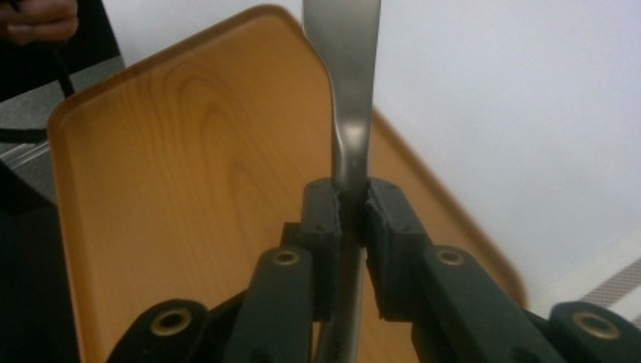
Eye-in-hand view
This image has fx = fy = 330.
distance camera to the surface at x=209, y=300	0.23 meters
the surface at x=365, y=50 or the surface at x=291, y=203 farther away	The surface at x=291, y=203
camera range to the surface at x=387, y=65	0.31 meters
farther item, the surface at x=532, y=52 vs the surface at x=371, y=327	The surface at x=532, y=52
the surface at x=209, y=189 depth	0.27 meters
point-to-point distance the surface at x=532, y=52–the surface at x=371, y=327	0.28 meters
